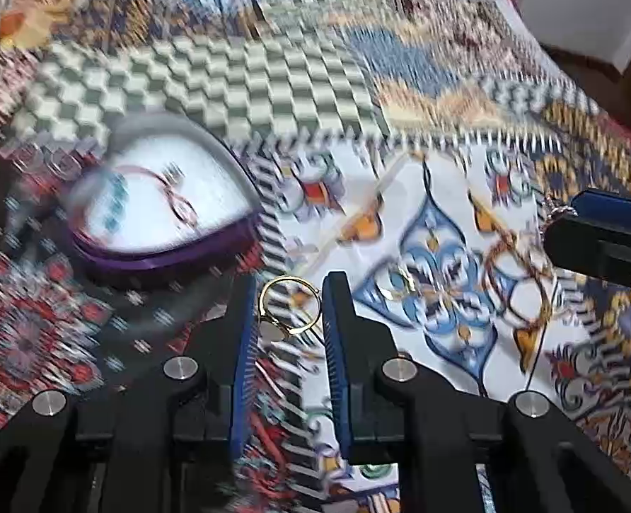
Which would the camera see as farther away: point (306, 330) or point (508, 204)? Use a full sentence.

Looking at point (306, 330) and point (508, 204), the one further back is point (508, 204).

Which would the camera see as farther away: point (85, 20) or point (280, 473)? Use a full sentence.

When point (85, 20) and point (280, 473) are compared by camera distance, the farther is point (85, 20).

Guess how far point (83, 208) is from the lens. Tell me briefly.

Looking through the camera, point (83, 208) is about 7.8 in away.

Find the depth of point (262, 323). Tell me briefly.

The camera sees point (262, 323) at a depth of 8.3 in.

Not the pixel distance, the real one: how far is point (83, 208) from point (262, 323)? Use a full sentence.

In the real scene, point (83, 208) and point (262, 323) are separated by 4.3 in, point to point.

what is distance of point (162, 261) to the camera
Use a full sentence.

The distance between the camera and point (162, 261) comes out to 7.6 in.

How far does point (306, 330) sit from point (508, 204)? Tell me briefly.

From point (508, 204) to point (306, 330) it is 6.7 in.

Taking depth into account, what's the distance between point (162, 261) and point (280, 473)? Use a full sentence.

A straight line from point (162, 261) to point (280, 473) would be 4.3 in long.

